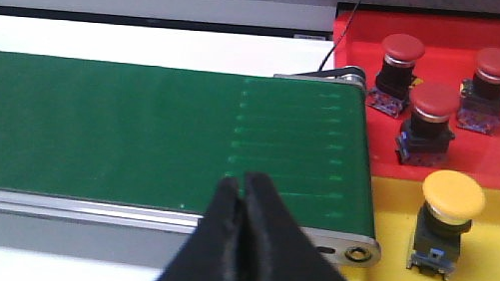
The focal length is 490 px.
<question>Tell me the distance from the viewpoint to the red tray.</question>
<answer>56.6 cm from the camera.</answer>
<question>How wide is the red button at pixel 404,47 where the fingers would close on it?</question>
<answer>Best guess: 3.6 cm.</answer>
<question>What is the true 3D distance from the yellow button at pixel 451,191 to the red button at pixel 404,47?</question>
<answer>About 16.4 cm, straight-line.</answer>
<question>Ranking the yellow button at pixel 451,191 and the red button at pixel 404,47 by distance from the camera, which comes out farther?</question>
<answer>The red button.</answer>
